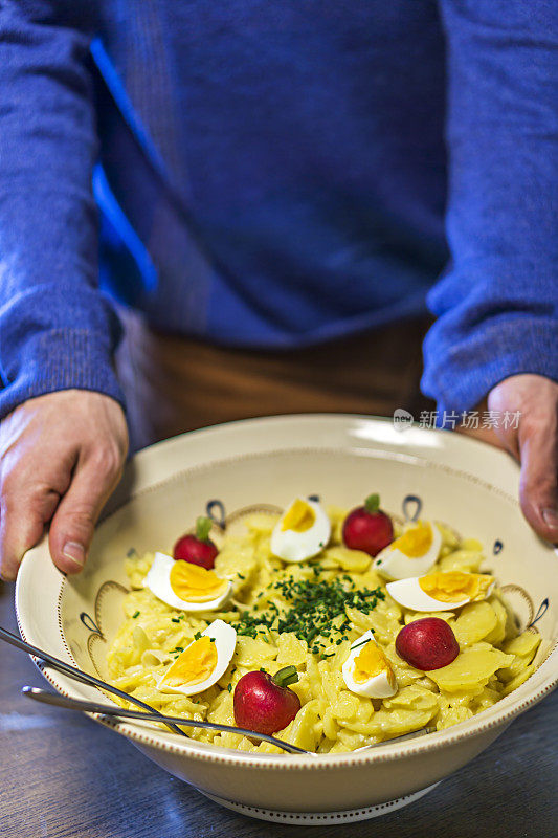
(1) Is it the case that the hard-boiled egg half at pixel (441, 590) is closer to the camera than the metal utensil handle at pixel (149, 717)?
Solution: no
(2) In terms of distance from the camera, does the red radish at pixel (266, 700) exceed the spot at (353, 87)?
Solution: no
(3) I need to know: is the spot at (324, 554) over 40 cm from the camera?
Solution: yes
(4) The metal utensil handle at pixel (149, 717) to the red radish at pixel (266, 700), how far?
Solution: About 6.0 cm, straight-line.
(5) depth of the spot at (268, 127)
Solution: Maybe 79.3 cm.
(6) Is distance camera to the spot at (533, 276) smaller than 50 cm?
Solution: no
